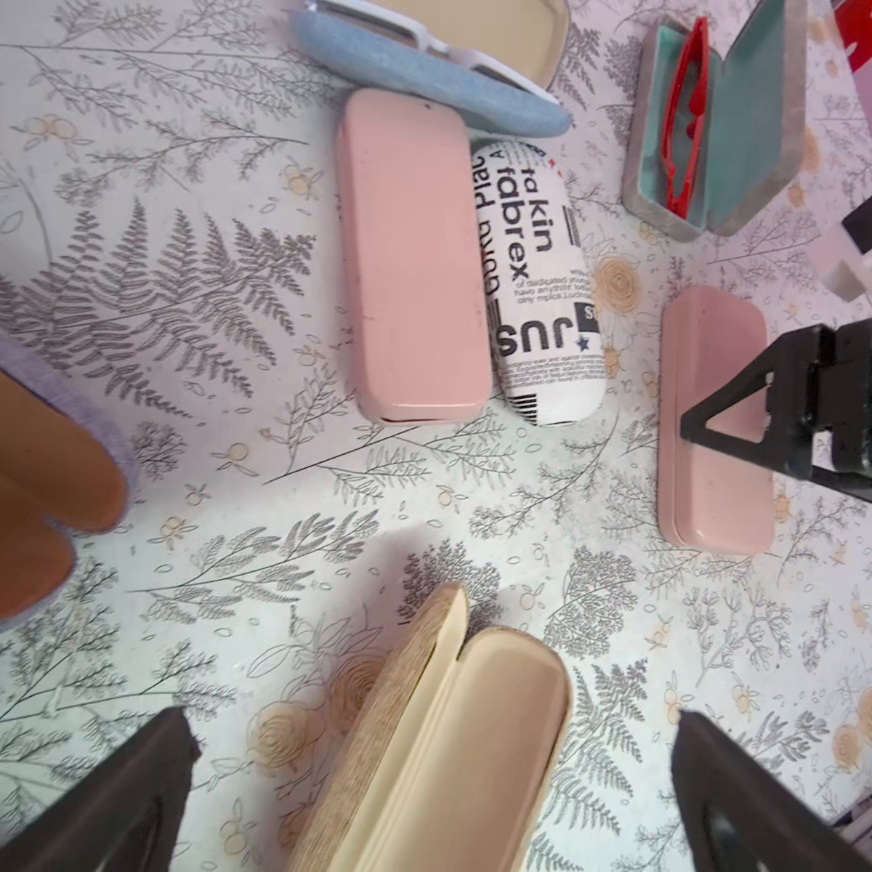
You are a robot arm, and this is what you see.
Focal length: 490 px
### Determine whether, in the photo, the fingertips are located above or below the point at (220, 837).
above

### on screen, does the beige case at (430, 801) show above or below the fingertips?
below

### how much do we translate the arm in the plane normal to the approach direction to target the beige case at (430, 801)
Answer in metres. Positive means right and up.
[-0.008, -0.161]

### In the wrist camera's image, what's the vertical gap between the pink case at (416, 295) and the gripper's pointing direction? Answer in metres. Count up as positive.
+0.042

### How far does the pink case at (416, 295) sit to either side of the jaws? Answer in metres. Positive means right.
-0.016

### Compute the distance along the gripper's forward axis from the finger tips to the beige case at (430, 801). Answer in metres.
0.078

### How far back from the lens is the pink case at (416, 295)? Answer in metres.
0.245

